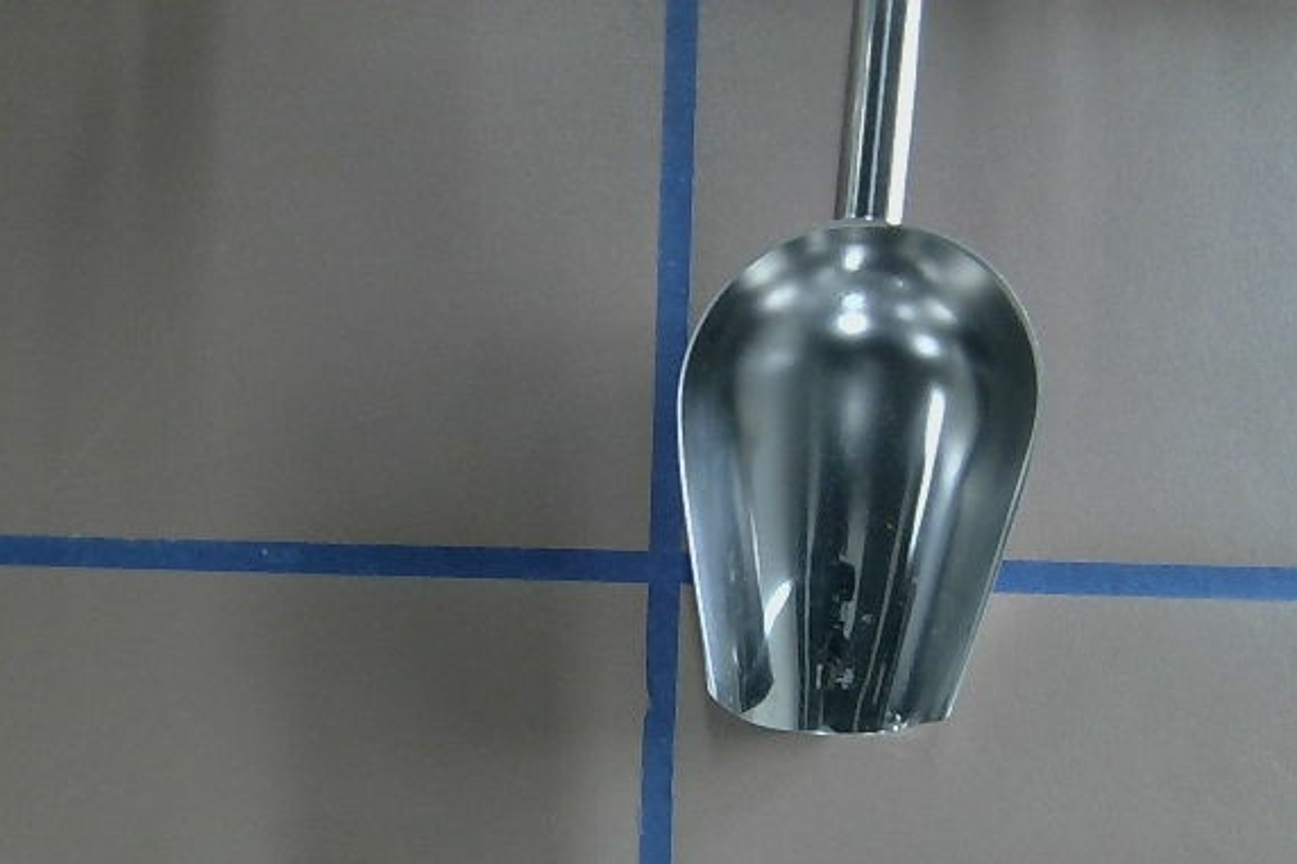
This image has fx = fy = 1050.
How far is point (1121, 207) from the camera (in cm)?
32.5
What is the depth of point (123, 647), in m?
0.34
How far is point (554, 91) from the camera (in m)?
0.33
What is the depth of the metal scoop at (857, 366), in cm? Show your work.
Real size ≈ 9.4 cm
Edges: (685, 366), (1035, 366)
Size in the image = 1035 - 685 = 350 px
Depth = focal length · real size / size in the image = 1050 · 9.4 / 350 = 28.2 cm
